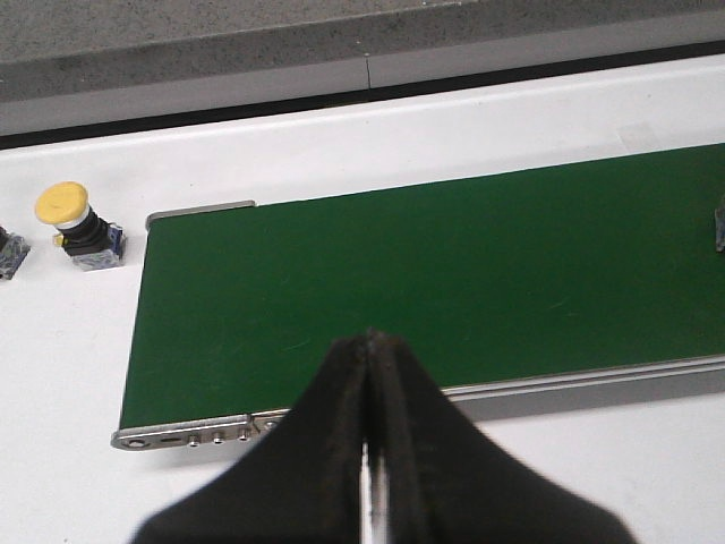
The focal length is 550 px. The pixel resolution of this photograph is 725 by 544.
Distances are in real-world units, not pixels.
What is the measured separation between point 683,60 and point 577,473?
40.8 cm

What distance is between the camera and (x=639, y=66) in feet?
1.758

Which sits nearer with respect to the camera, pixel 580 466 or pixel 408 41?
pixel 580 466

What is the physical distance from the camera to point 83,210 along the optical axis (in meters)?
0.409

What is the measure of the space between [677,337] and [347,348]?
278 millimetres

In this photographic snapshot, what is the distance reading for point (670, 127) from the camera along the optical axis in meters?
0.489

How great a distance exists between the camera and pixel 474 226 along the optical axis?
1.210 feet

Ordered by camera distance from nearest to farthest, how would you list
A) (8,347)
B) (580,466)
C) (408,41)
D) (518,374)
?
(518,374)
(580,466)
(8,347)
(408,41)

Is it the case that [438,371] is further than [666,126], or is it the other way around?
[666,126]

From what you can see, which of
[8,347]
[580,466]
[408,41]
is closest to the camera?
[580,466]

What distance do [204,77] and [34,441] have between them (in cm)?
32.0

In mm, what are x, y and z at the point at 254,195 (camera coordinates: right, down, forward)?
(-96, -45, 490)

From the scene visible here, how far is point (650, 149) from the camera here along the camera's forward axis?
477mm

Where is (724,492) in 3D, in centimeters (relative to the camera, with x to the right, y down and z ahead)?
(21.4, 14.5, 33.0)

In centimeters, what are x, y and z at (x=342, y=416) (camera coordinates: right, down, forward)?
(-0.3, 2.5, 8.1)

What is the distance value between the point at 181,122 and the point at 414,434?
1.778 feet

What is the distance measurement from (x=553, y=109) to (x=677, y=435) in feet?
0.969

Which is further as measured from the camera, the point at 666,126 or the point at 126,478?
the point at 666,126

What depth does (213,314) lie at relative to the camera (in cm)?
35.1

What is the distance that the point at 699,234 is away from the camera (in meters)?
0.349

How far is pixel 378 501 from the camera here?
8.7 cm

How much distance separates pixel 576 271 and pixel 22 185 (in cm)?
48.7

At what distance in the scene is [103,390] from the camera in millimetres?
402
